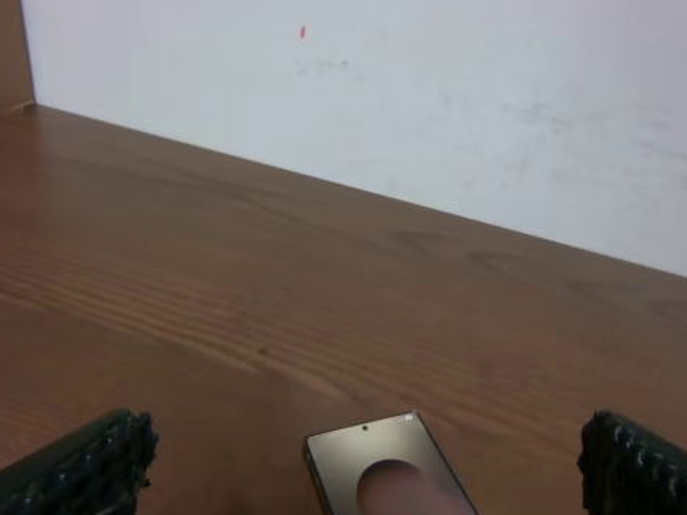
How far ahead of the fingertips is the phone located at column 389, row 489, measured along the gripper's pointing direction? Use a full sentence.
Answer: In the pointing direction, the distance still to close between the jaws and the phone located at column 389, row 489 is 10.9 centimeters.
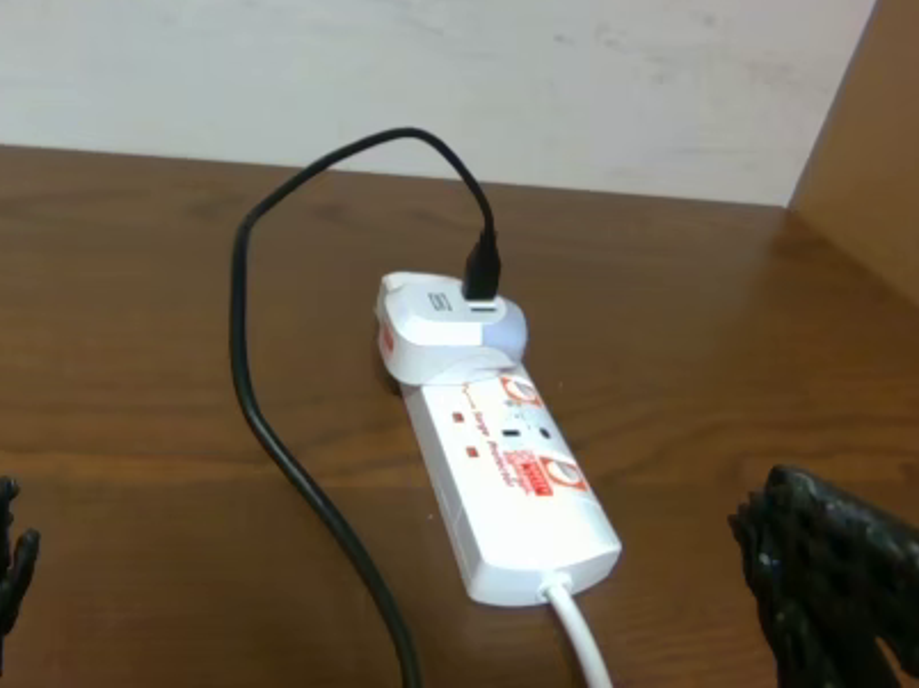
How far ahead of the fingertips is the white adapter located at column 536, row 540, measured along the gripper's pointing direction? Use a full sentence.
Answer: In the pointing direction, the distance still to close between the jaws and the white adapter located at column 536, row 540 is 14.5 centimeters.
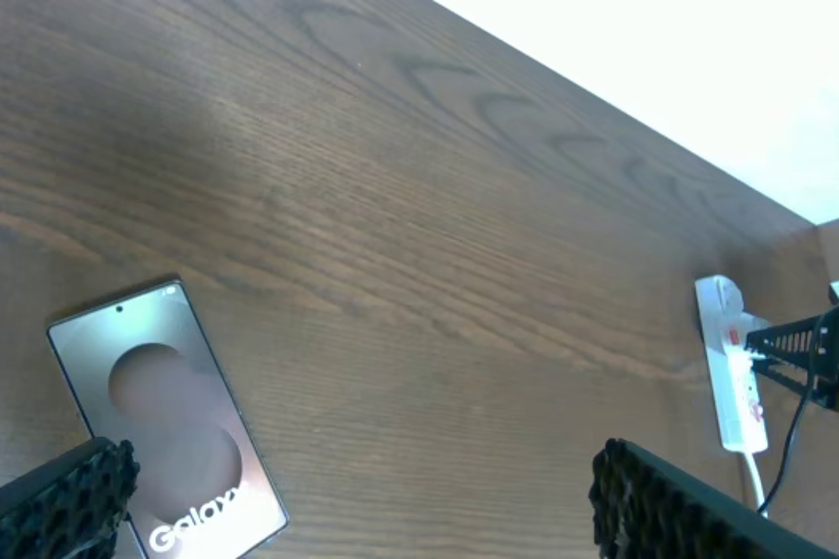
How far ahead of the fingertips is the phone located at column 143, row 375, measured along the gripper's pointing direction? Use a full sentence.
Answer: In the pointing direction, the distance still to close between the jaws and the phone located at column 143, row 375 is 16.5 centimeters.
